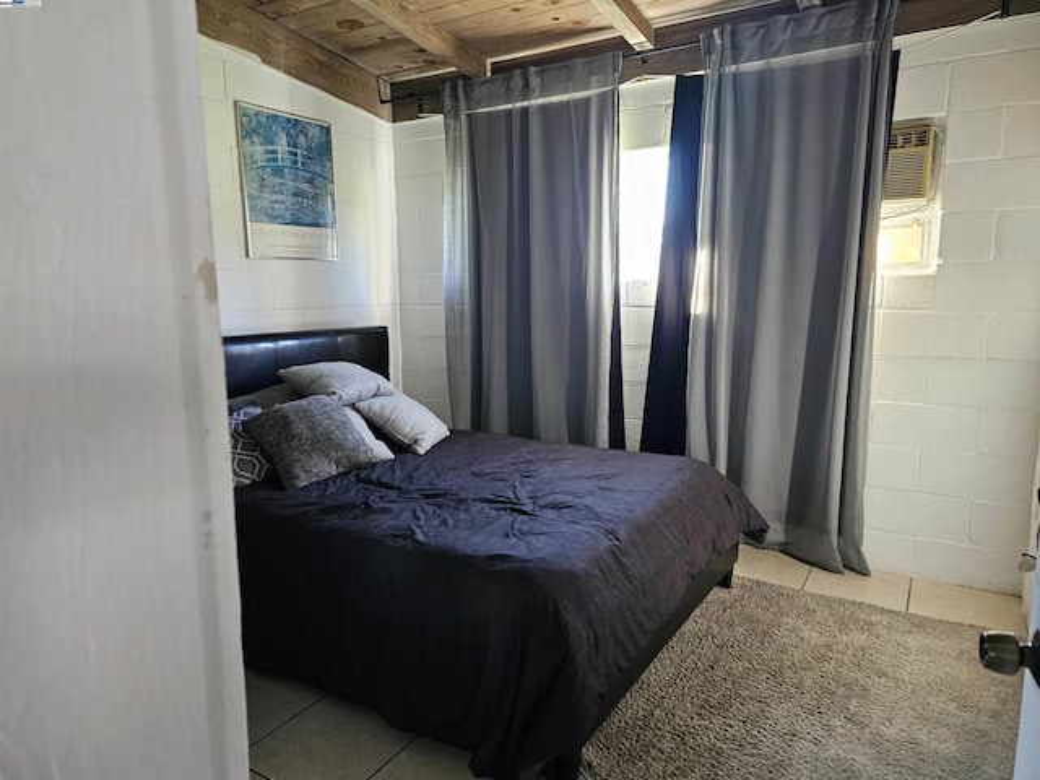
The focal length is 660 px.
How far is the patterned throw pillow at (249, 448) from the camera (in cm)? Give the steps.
Endpoints: (243, 406), (252, 483)
Physical size ≈ 30.1 cm
Size in the image = √((252 - 243)² + (483 - 406)²) = 78 px
Depth = focal length × physical size / size in the image = 660 × 30.1 / 78 = 254.7 cm
